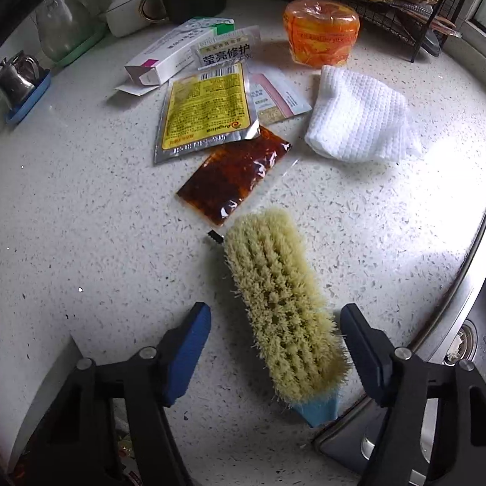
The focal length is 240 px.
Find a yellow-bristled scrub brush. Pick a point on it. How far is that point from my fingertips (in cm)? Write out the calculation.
Where the fingertips would meet: pixel (271, 306), depth ≈ 13.1 cm
Yellow-bristled scrub brush: pixel (282, 305), depth ≈ 9.6 cm
Forward = object depth − fingertip depth = 9.6 − 13.1 = -3.5 cm
Right of the fingertips ≈ 0.4 cm
Down from the fingertips ≈ -1.0 cm
Total distance = √(forward² + right² + down²) = √((-3.5)² + 0.4² + (-1.0)²) = 3.7 cm
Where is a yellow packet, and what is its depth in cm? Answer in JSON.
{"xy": [205, 114], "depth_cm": 14.2}
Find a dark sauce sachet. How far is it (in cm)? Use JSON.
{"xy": [234, 176], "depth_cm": 13.4}
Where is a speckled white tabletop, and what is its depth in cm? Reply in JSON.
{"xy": [78, 224], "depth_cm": 13.3}
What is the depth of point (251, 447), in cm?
10.1
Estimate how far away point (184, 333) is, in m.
0.086
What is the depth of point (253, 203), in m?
0.133
